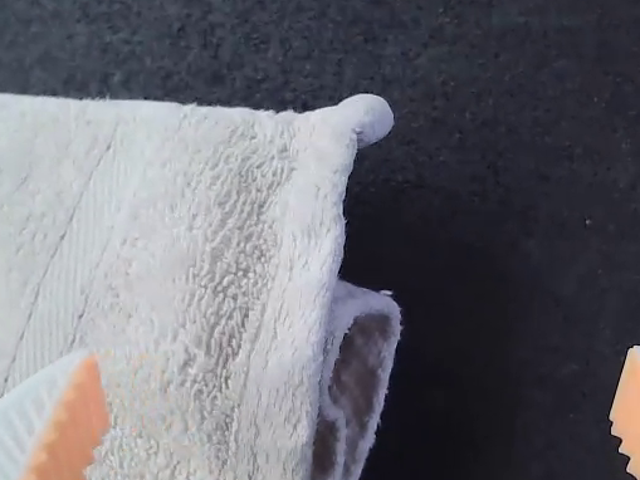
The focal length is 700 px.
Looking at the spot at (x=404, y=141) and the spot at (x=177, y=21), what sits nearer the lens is the spot at (x=404, y=141).
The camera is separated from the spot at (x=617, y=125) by 15 centimeters.
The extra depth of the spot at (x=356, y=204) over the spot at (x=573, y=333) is 2 centimeters.
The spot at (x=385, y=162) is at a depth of 16 centimeters.
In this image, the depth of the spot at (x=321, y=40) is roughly 18 centimeters.
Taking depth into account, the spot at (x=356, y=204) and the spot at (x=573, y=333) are 6 centimeters apart.
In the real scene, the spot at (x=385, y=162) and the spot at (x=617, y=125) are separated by 6 centimeters, point to point.
